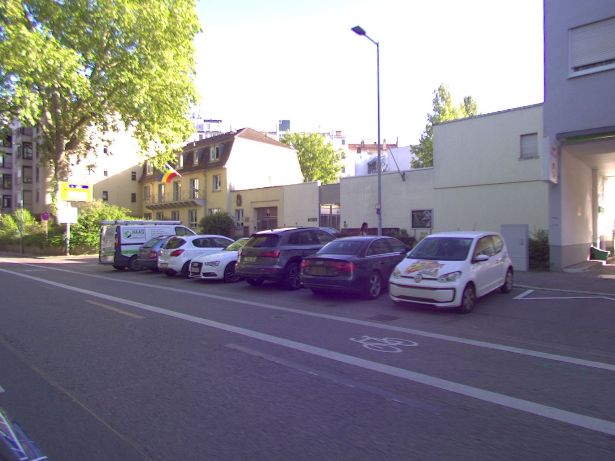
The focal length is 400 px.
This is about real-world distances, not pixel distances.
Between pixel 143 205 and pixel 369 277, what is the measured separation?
156 ft

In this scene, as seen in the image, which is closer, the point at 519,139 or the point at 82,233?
the point at 519,139

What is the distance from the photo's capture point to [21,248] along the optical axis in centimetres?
3344

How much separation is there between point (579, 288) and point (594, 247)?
7.92 metres

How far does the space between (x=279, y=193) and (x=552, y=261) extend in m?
24.9

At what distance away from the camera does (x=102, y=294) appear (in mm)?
10580

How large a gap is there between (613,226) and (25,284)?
25746 millimetres

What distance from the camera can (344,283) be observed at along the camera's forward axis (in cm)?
863

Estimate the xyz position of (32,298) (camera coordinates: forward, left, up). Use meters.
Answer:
(9.92, 6.56, -1.58)

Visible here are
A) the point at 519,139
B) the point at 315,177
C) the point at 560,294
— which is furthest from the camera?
the point at 315,177

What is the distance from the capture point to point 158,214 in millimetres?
47761

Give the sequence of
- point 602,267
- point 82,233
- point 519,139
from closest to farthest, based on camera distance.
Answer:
point 602,267
point 519,139
point 82,233

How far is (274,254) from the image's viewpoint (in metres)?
10.6

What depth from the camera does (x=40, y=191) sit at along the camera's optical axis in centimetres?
4455

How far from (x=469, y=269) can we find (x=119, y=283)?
36.2ft

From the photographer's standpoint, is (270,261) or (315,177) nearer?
(270,261)

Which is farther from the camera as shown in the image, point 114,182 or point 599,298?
point 114,182

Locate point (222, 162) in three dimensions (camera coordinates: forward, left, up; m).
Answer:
(39.77, 8.36, 6.50)

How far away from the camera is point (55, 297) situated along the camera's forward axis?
10014 millimetres

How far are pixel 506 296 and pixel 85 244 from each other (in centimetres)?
2820

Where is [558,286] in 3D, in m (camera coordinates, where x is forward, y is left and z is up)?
(9.60, -6.15, -1.34)

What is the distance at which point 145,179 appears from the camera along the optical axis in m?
50.6

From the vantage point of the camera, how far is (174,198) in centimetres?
4589
